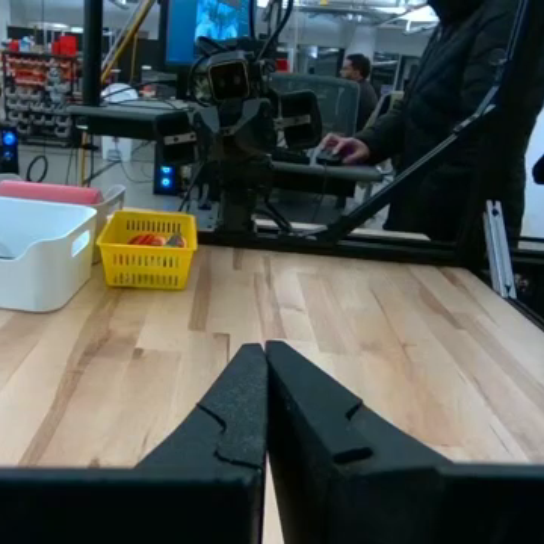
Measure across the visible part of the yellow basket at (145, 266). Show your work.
Real size ≈ 10.6 cm
Opposite edges: (100, 247), (193, 252)
Apparent size = √((193 − 100)² + (252 − 247)²) = 93 px
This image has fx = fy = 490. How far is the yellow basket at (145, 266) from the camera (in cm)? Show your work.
Distance = focal length × real size / apparent size = 490 × 10.6 / 93 = 55.8 cm
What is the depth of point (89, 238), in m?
0.57
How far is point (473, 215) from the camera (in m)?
0.72
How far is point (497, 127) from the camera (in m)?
0.68
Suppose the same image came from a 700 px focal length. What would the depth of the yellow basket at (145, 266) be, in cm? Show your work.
Distance = focal length × real size / apparent size = 700 × 10.6 / 93 = 79.8 cm
